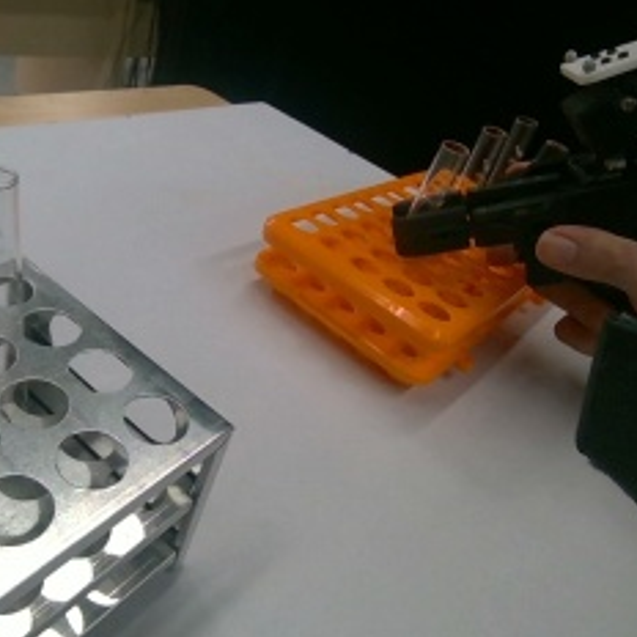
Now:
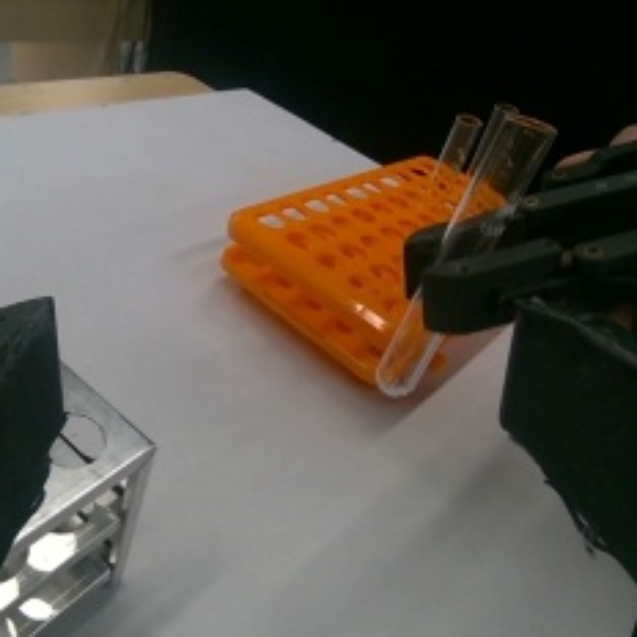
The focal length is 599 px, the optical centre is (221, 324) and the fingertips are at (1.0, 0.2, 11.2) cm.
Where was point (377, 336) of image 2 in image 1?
[413, 335]
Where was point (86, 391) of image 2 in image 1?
[162, 375]
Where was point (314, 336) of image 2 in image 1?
[348, 336]
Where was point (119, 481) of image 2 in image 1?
[191, 468]
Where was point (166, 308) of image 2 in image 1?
[203, 309]
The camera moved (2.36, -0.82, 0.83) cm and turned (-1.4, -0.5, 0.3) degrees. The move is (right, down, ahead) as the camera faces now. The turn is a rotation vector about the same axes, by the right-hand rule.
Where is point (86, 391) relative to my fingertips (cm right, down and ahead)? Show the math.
Match in image 1: (162, 375)
Lens distortion: small
Without the rotation = (162, 375) rotated by (1.4, 0.5, -0.3) degrees = (168, 361)
Disparity in x = 168 - 86 = 82 px
Pixels from centre = 168 - 221 = -53 px
Depth = (focal length * move right - pixels from centre * move ahead) / disparity = (599 * 2.36 - (-53) * 0.83) / 82 = (1413.64 - (-43.99)) / 82 = 1457.63 / 82 = 17.8 cm
Right of the camera = (x - centre x) * depth / focal length = (86 - 221) * 17.8 / 599 = -4.0 cm
Down from the camera = (y - centre y) * depth / focal length = (391 - 324) * 17.8 / 599 = 2.0 cm
Offset = (right, down, depth) - fingertips = (-4.0, 2.0, 17.8) - (1.0, 0.2, 11.2) = (-5.0, 1.8, 6.6) cm
Between the fingers? no
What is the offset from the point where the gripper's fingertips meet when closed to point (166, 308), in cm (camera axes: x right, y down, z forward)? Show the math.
Match in image 1: (203, 309)
Lens distortion: small
Without the rotation = (203, 309) rotated by (1.4, 0.5, -0.3) degrees = (208, 294)
Disparity in x = 208 - 166 = 42 px
Pixels from centre = 208 - 221 = -13 px
Depth = (focal length * move right - pixels from centre * move ahead) / disparity = (599 * 2.36 - (-13) * 0.83) / 42 = (1413.64 - (-10.79)) / 42 = 1424.43 / 42 = 33.9 cm
Right of the camera = (x - centre x) * depth / focal length = (166 - 221) * 33.9 / 599 = -3.1 cm
Down from the camera = (y - centre y) * depth / focal length = (308 - 324) * 33.9 / 599 = -0.9 cm
Offset = (right, down, depth) - fingertips = (-3.1, -0.9, 33.9) - (1.0, 0.2, 11.2) = (-4.1, -1.1, 22.7) cm
Between the fingers? no
